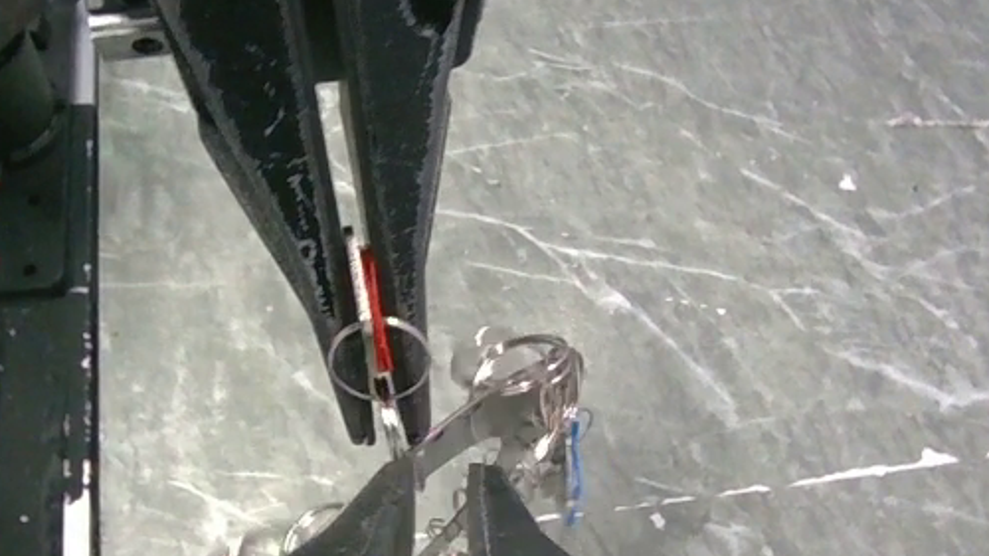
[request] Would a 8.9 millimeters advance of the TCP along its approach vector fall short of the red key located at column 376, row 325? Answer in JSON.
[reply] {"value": true}
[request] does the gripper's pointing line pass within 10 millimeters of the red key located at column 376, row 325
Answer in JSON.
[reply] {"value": false}
